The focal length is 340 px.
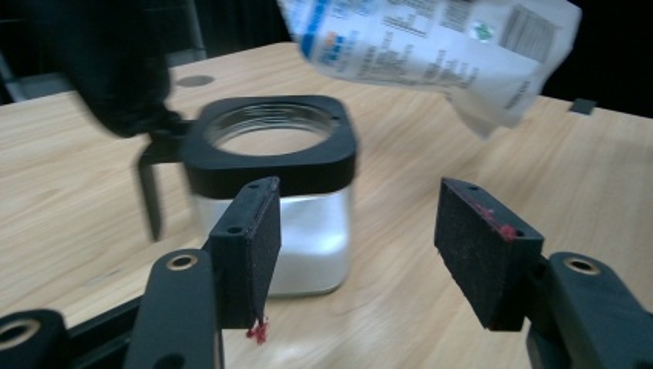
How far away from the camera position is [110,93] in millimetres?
115

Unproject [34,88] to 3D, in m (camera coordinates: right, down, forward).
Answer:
(-1.115, -0.369, 1.266)

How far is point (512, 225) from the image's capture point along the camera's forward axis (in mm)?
74

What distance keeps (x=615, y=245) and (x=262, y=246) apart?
0.746ft

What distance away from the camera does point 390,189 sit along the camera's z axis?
0.249m

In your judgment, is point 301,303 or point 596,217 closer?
point 301,303

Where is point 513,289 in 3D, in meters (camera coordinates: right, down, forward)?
(0.040, 0.022, 0.071)

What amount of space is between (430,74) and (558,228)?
13.0 cm

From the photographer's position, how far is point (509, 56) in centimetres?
19.8

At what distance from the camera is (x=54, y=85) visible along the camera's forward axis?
1.318 metres

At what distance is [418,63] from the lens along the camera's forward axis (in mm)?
195

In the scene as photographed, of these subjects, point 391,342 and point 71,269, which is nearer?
point 391,342

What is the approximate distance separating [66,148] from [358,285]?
0.294 m

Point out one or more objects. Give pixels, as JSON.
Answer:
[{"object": "glass", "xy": [304, 231]}]

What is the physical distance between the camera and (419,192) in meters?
0.247

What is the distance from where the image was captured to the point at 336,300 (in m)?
0.171

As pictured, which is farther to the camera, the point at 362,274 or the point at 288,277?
the point at 362,274
